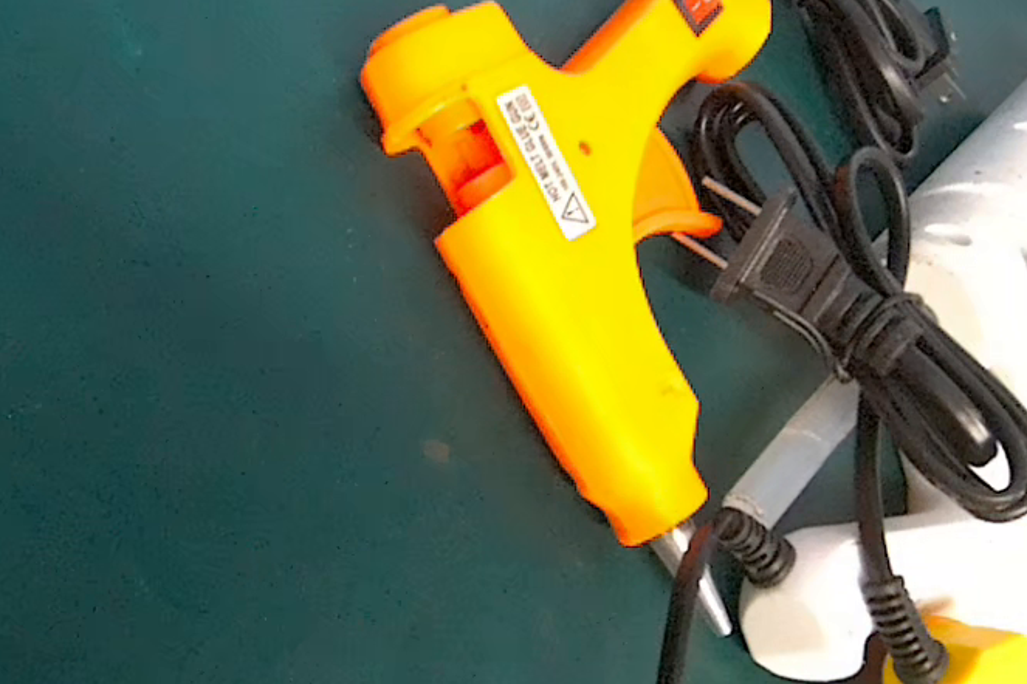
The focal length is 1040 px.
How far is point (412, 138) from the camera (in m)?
0.185
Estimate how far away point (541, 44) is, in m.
0.219
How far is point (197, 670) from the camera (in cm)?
15.5
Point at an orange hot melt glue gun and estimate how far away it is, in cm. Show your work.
Position in the image: (558, 171)
Endpoints: (570, 61), (672, 530)
Apparent size = sqrt((672 - 570)^2 + (530 - 61)^2) = 480 px
Actual size: about 8.2 cm
Distance from the camera = focal length * actual size / apparent size = 1040 * 8.2 / 480 = 17.8 cm
